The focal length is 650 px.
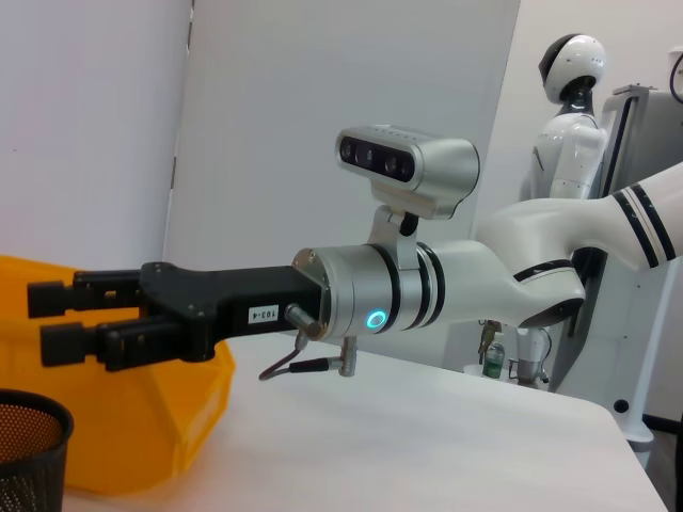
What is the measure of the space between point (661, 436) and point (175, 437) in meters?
2.80

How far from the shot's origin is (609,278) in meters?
1.95

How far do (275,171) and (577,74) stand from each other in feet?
4.81

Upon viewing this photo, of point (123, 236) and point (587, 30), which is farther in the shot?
point (587, 30)

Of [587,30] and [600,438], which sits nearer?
[600,438]

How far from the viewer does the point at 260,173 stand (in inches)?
33.97

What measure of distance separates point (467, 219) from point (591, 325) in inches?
52.70

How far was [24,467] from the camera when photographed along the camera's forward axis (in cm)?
29.5

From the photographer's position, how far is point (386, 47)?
2.673ft

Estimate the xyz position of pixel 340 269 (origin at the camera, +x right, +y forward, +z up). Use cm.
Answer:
(0.4, 42.1, -0.7)

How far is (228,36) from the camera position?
0.85 m

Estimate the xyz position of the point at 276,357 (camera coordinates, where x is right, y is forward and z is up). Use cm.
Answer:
(-6.7, 76.0, -11.6)

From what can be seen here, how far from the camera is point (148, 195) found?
819mm

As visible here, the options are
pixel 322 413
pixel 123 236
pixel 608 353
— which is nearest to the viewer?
pixel 322 413

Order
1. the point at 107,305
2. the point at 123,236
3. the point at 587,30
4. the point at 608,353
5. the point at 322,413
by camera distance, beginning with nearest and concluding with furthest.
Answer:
the point at 107,305 < the point at 322,413 < the point at 123,236 < the point at 608,353 < the point at 587,30

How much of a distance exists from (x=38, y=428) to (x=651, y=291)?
1915 mm

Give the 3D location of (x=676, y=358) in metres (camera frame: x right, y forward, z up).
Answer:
(1.390, 2.672, -0.409)

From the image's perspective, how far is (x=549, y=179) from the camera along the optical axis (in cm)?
195.3

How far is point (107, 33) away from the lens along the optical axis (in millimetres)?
663

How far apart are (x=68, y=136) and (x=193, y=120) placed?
26.4cm

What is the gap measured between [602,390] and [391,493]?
5.571ft

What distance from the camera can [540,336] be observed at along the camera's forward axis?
1.82 metres
